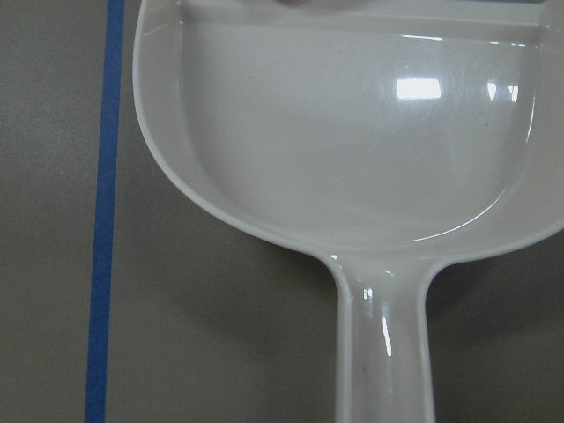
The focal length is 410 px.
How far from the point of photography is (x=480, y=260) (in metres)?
0.213

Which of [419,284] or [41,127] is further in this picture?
[41,127]

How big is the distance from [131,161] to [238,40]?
9.2cm

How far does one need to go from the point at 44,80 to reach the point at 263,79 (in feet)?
0.411

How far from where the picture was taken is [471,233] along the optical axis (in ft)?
0.670

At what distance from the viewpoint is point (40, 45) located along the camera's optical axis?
0.778 feet

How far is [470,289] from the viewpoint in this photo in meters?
0.210

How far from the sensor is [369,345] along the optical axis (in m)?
0.146

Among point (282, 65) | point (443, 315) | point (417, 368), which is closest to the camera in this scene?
point (417, 368)

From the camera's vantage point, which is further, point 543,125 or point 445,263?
point 543,125

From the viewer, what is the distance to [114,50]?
0.236m

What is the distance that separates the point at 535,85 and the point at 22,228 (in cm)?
29.2

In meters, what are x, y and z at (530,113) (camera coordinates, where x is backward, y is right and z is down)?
(-0.227, 0.138, -0.056)

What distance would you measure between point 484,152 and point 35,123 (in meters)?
0.248

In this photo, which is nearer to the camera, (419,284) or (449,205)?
(419,284)

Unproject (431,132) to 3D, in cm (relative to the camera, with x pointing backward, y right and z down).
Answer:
(-22.5, 8.2, -4.5)

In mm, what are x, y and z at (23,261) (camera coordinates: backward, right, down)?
(-214, -135, 25)

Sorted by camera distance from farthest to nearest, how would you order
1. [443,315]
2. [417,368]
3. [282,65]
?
[282,65], [443,315], [417,368]

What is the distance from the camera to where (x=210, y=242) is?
215 millimetres

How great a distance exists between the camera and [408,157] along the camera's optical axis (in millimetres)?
222

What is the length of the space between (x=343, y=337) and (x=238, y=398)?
0.083 m

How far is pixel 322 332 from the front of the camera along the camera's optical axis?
0.677 ft

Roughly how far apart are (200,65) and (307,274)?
131 mm
